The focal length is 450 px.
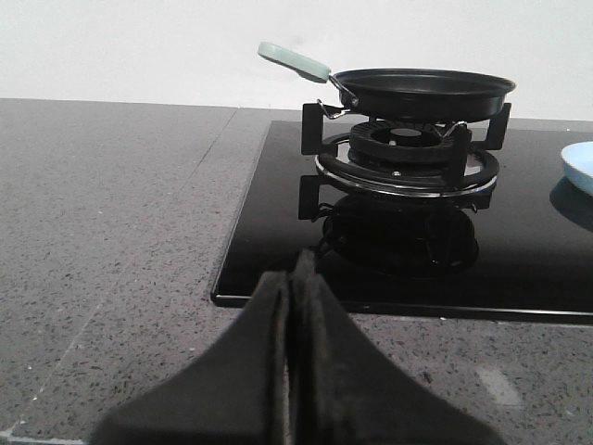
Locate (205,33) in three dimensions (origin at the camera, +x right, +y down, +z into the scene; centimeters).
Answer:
(-13.6, -24.9, 67.6)

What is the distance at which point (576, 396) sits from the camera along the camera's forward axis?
201 millimetres

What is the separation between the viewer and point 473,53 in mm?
677

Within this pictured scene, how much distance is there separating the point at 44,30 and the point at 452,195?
0.635 metres

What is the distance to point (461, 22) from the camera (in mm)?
660

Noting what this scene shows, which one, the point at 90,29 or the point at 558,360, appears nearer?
the point at 558,360

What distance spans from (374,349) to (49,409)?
165 mm

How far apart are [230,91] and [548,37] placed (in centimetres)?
47.6

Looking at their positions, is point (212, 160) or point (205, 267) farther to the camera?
point (212, 160)

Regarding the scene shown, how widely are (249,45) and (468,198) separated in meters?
0.430

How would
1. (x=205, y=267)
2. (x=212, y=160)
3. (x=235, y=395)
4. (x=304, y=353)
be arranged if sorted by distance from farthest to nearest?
(x=212, y=160), (x=205, y=267), (x=304, y=353), (x=235, y=395)

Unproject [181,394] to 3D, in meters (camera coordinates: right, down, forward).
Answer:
(-0.016, 0.026, 0.062)

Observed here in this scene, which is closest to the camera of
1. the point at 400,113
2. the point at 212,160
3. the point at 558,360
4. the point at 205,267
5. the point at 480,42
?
the point at 558,360

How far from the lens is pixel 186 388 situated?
64mm

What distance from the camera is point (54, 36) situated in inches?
26.89

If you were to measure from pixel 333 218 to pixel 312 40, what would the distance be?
0.413 metres

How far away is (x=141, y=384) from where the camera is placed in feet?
0.654

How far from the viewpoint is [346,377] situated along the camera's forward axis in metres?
0.070

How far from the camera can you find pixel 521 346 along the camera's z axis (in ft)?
0.752

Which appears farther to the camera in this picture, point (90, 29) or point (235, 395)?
point (90, 29)

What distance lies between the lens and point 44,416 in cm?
18.3

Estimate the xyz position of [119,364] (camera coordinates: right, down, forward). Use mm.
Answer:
(-81, 74, 209)

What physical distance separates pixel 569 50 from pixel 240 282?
0.650 meters
